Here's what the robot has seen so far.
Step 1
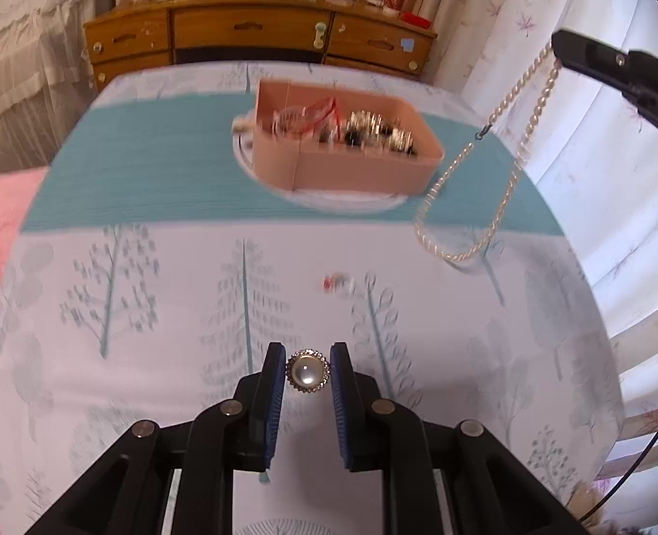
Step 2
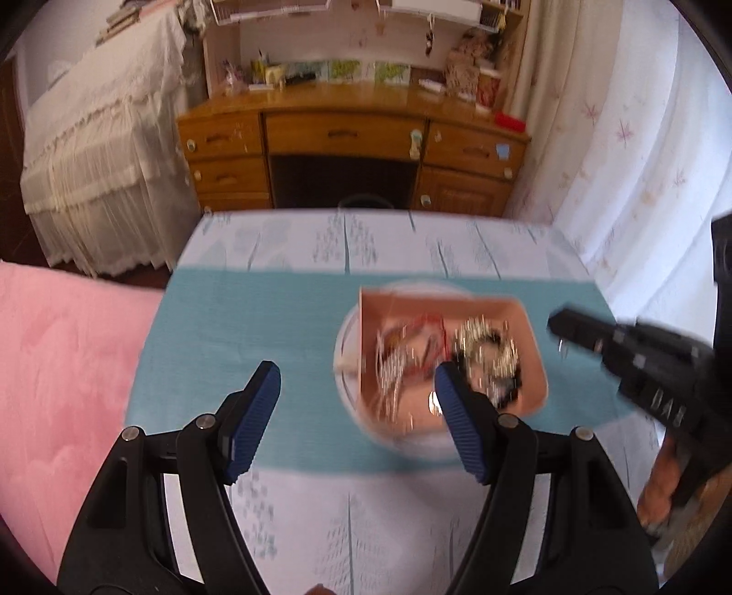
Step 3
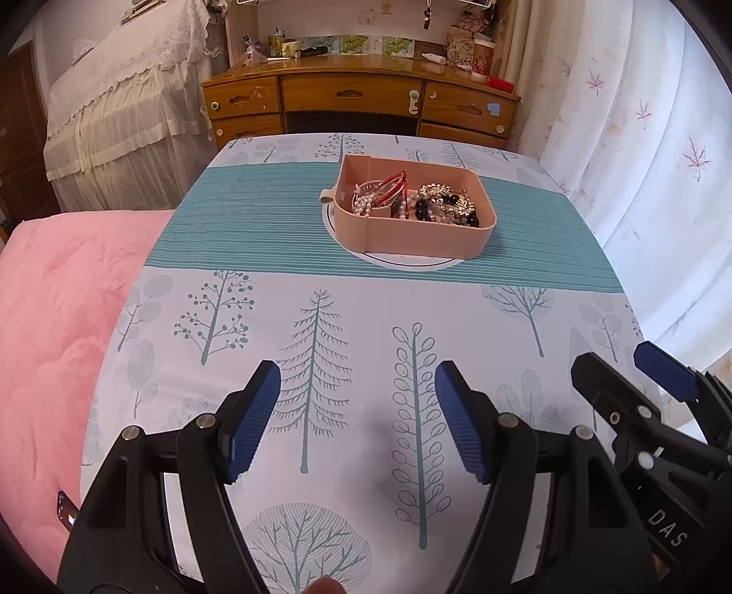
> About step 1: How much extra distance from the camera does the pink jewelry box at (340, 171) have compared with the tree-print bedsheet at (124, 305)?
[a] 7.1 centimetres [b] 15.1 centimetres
[a] 7.1 centimetres
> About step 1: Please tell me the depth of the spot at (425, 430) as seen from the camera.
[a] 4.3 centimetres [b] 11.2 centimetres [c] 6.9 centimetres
[c] 6.9 centimetres
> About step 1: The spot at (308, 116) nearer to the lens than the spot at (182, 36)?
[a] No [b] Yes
[b] Yes
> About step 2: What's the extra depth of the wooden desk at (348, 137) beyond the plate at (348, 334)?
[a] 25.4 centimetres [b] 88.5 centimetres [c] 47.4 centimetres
[c] 47.4 centimetres
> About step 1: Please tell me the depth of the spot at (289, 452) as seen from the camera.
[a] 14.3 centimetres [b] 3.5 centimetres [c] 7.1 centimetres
[a] 14.3 centimetres
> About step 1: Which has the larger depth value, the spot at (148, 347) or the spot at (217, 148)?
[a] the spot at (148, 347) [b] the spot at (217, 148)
[b] the spot at (217, 148)
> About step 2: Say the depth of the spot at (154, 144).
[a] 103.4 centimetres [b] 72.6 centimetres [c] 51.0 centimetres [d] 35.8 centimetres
[b] 72.6 centimetres
